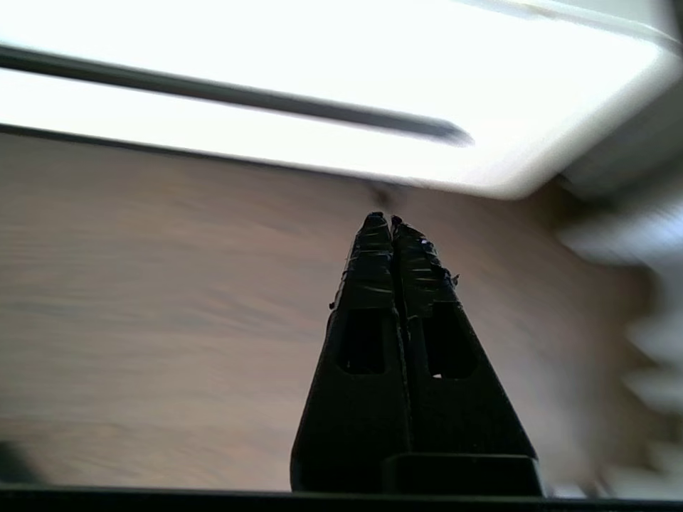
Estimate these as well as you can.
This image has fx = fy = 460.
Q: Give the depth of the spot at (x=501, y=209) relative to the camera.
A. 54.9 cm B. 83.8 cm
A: B. 83.8 cm
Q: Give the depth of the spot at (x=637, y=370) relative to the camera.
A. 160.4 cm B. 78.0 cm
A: B. 78.0 cm
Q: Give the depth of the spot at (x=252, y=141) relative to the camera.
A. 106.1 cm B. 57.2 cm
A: B. 57.2 cm
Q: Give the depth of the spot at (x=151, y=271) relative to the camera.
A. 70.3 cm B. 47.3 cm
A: A. 70.3 cm
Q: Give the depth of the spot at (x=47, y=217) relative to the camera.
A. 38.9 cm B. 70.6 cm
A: B. 70.6 cm
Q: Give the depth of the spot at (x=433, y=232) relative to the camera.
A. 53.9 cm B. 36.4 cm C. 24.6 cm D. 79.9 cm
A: D. 79.9 cm
